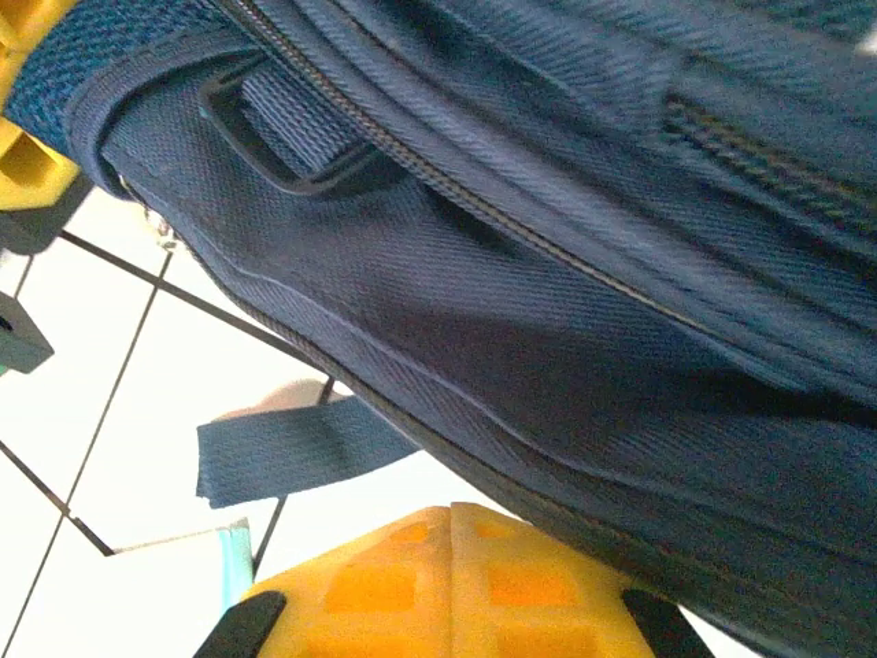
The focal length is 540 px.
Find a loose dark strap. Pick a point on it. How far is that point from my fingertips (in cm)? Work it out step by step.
Where the fingertips would meet: pixel (450, 534), depth ≈ 9.3 cm
Loose dark strap: pixel (296, 444), depth ≈ 15.8 cm
Ahead = object depth - fingertip depth = 15.8 - 9.3 = 6.5 cm
Right of the fingertips ≈ -4.3 cm
Down from the fingertips ≈ -0.2 cm
Total distance = √(ahead² + right² + down²) = √(6.5² + (-4.3)² + (-0.2)²) = 7.8 cm
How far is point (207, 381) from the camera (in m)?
0.198
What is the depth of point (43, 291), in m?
0.259
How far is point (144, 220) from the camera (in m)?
0.233
